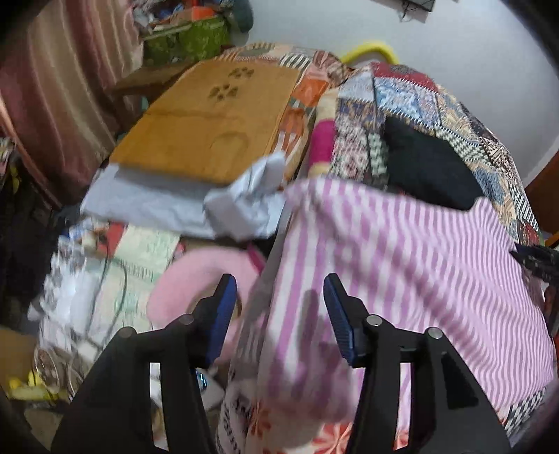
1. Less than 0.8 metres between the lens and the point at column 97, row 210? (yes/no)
yes
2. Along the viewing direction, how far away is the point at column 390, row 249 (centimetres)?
I'd say 14.7 centimetres.
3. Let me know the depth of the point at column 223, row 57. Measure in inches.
About 25.1 inches from the camera.
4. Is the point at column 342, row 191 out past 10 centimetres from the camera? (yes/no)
yes
